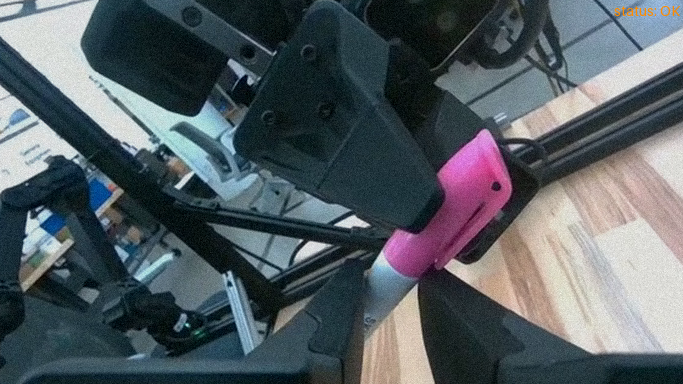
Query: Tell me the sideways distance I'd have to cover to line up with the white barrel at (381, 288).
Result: Left by 0.3 centimetres
